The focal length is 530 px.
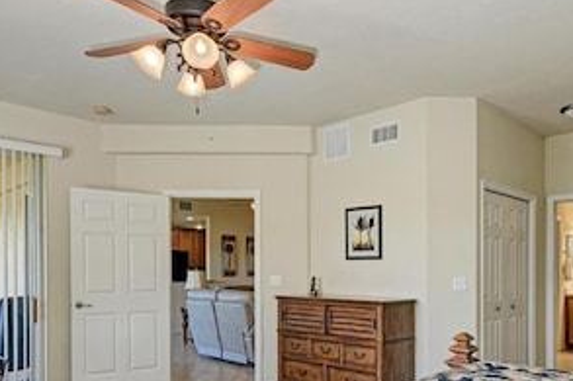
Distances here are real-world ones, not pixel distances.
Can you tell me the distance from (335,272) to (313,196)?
0.84 meters

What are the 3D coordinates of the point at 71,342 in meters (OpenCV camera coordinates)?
(-1.99, 1.44, 4.90)

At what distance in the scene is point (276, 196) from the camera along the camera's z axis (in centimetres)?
546

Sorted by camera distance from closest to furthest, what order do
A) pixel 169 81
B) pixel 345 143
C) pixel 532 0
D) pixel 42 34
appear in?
pixel 532 0, pixel 42 34, pixel 169 81, pixel 345 143

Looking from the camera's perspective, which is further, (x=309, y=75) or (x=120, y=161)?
(x=120, y=161)

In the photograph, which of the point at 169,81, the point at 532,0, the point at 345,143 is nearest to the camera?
the point at 532,0

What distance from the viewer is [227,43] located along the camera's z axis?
2825 millimetres

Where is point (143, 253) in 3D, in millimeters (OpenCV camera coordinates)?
(-1400, 655, 5314)

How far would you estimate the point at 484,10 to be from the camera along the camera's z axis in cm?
305

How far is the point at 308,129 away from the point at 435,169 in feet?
4.87

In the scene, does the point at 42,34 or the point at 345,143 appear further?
the point at 345,143

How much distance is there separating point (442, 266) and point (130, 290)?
2.99m

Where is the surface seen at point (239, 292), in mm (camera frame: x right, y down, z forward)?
(-551, 1260, 6324)

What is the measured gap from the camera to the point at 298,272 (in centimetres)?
539

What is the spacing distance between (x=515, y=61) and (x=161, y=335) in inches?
158

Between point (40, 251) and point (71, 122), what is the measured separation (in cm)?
125

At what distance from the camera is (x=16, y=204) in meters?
5.03

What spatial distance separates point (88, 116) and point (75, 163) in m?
0.47

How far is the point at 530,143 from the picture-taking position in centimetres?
544

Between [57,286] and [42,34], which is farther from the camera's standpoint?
[57,286]

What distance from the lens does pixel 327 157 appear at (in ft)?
17.7

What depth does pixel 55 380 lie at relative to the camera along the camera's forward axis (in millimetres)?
4822

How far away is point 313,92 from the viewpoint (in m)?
4.49
